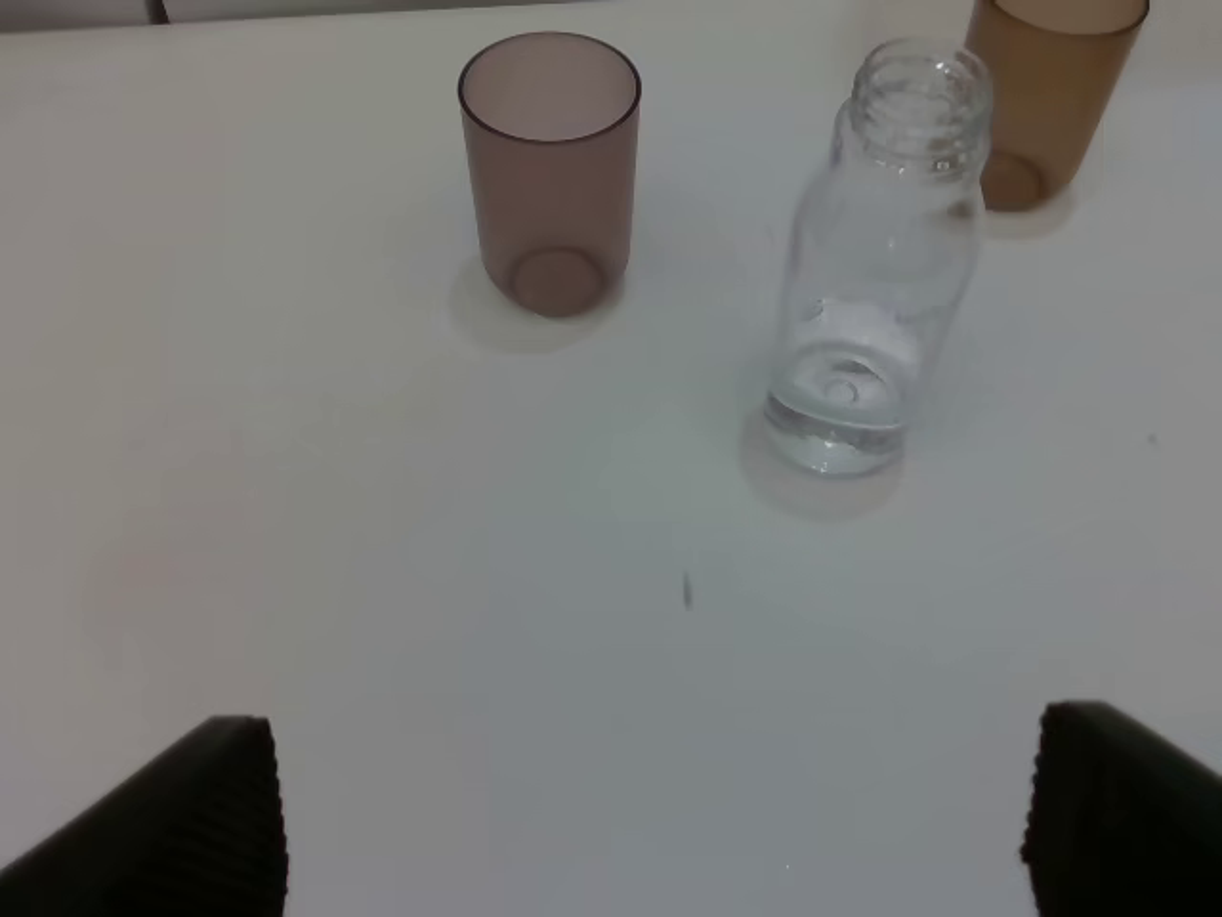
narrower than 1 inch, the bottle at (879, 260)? no
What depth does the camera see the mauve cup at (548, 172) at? 16.4 inches
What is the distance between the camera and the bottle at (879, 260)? 14.1 inches
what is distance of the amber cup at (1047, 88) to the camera 18.5 inches
